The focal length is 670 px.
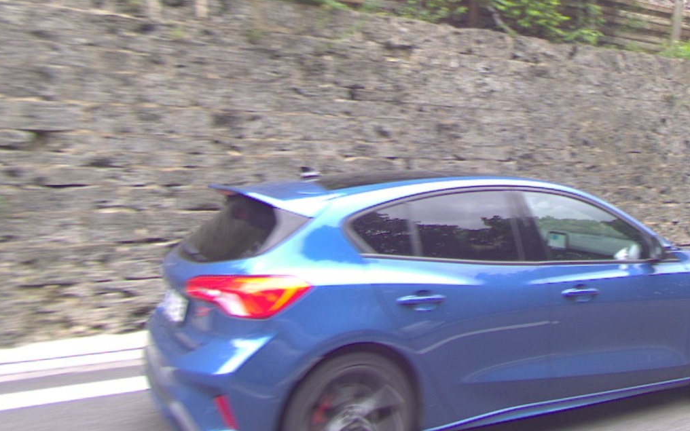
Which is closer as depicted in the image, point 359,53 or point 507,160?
point 359,53

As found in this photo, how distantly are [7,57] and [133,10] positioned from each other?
1123 mm

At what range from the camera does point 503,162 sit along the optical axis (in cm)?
777

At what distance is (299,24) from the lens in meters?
7.03

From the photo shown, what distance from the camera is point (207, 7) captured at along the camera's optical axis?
680cm

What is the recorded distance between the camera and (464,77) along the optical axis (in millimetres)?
7743

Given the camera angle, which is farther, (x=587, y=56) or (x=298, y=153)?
(x=587, y=56)

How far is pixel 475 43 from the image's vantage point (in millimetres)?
7873

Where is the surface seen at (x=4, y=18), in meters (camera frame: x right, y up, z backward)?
(-2.85, 1.62, -6.08)

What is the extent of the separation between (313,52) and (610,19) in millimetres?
5586

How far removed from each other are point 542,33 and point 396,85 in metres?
2.80

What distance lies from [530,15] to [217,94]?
451 cm

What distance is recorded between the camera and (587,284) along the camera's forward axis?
12.2ft

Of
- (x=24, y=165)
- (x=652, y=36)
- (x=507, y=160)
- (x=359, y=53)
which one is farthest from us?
(x=652, y=36)

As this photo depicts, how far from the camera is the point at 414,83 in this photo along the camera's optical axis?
7.49 metres

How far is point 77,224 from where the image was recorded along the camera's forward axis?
8.92ft

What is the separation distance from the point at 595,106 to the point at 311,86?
12.9 ft

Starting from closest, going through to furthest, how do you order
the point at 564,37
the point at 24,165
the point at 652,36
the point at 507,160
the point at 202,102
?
the point at 24,165 → the point at 202,102 → the point at 507,160 → the point at 564,37 → the point at 652,36

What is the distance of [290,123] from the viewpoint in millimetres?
6853

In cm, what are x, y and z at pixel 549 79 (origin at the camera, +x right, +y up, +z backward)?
(264, 168, -828)

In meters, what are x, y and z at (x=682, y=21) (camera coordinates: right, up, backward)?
(5.70, 3.15, -10.47)

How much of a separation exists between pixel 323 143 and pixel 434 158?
4.25 ft

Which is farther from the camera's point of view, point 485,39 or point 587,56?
point 587,56
